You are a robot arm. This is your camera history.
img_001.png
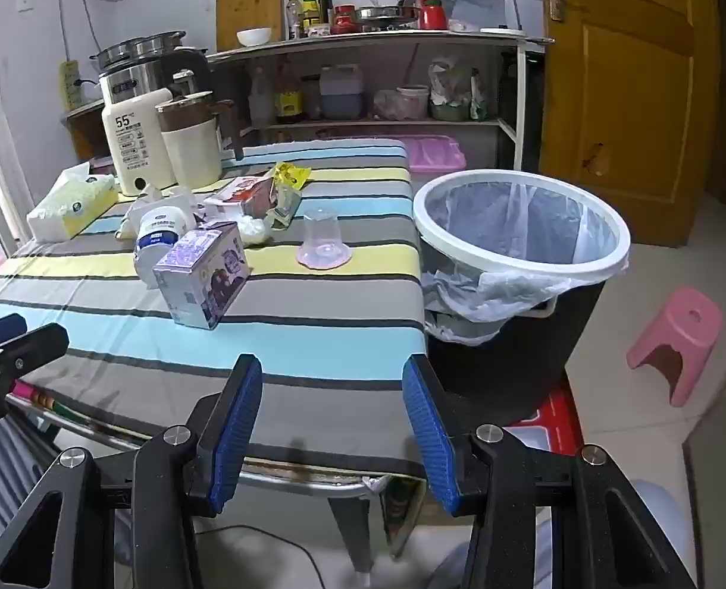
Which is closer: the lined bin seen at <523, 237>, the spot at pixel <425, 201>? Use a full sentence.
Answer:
Of the lined bin seen at <523, 237> and the spot at pixel <425, 201>, the lower depth value goes to the spot at pixel <425, 201>.
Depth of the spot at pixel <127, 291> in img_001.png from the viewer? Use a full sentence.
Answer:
The z-distance from the camera to the spot at pixel <127, 291> in img_001.png is 11.3in.
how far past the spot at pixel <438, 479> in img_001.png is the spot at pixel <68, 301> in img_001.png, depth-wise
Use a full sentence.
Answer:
Seen from the camera, the spot at pixel <68, 301> in img_001.png lies further off than the spot at pixel <438, 479> in img_001.png by about 7.7in.
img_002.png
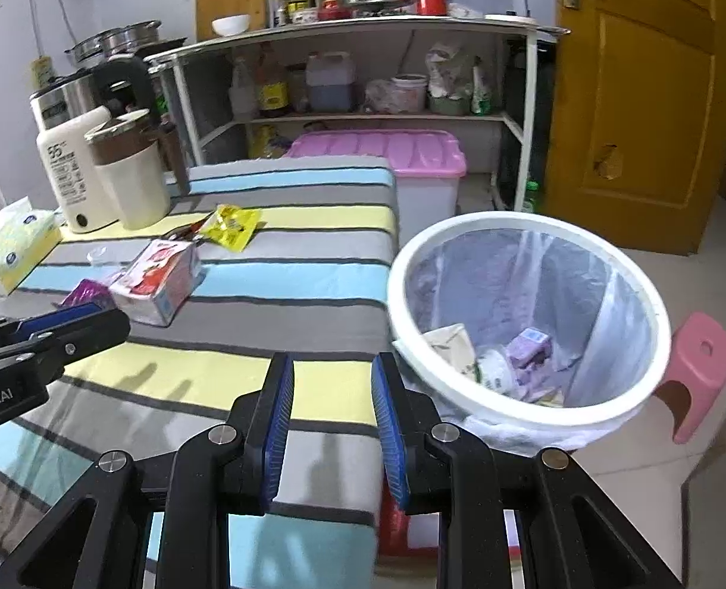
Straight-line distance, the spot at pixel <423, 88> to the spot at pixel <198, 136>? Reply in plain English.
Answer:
Straight-line distance, the spot at pixel <423, 88> to the spot at pixel <198, 136>: 30.1in.
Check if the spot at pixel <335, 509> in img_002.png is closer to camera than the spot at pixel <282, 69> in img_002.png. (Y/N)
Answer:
Y.
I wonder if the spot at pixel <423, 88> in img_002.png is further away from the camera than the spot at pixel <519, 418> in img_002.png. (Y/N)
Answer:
Y.
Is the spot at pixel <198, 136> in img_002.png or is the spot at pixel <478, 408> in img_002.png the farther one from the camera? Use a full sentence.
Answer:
Comparing the spot at pixel <478, 408> in img_002.png and the spot at pixel <198, 136> in img_002.png, the more distant object is the spot at pixel <198, 136> in img_002.png.
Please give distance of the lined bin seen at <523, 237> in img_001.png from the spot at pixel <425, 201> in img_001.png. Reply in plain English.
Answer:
Straight-line distance, the lined bin seen at <523, 237> in img_001.png to the spot at pixel <425, 201> in img_001.png: 7.0in.
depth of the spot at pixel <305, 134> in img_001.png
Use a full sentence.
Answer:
Looking through the camera, the spot at pixel <305, 134> in img_001.png is about 54.8in away.
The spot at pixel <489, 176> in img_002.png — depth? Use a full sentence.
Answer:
Measured from the camera, the spot at pixel <489, 176> in img_002.png is 55.0in away.
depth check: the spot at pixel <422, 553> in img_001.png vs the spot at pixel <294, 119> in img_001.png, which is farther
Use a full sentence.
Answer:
When the spot at pixel <422, 553> in img_001.png and the spot at pixel <294, 119> in img_001.png are compared by camera distance, the farther is the spot at pixel <294, 119> in img_001.png.
